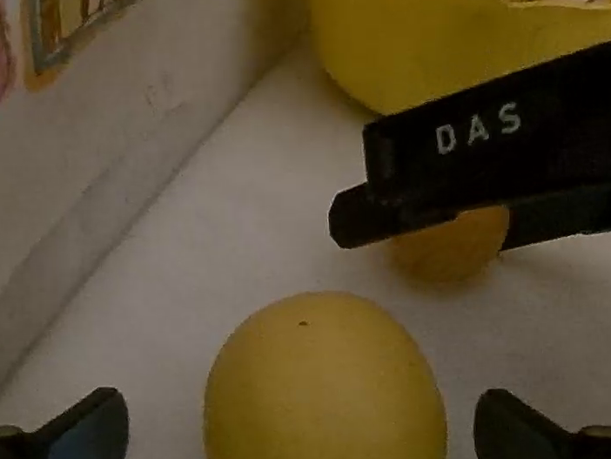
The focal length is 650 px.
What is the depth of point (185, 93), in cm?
25.8
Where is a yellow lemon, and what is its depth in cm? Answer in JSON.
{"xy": [327, 426], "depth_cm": 11.6}
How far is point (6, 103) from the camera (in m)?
0.126
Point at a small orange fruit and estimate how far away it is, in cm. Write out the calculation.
Pixel: (445, 252)
Endpoints: (397, 272), (506, 233)
Size in pixels = √((506 - 397)² + (272 - 233)²) = 116 px
True size ≈ 4.1 cm
Distance = focal length × true size / size in pixels = 650 × 4.1 / 116 = 23.0 cm
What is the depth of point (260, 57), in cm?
34.9
